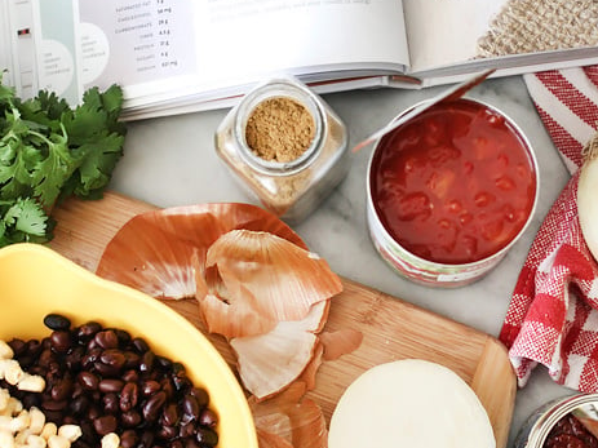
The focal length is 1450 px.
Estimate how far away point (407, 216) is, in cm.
66.2
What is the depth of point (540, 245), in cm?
69.9
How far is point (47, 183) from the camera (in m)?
0.660
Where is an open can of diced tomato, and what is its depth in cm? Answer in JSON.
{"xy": [451, 191], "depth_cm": 66.1}
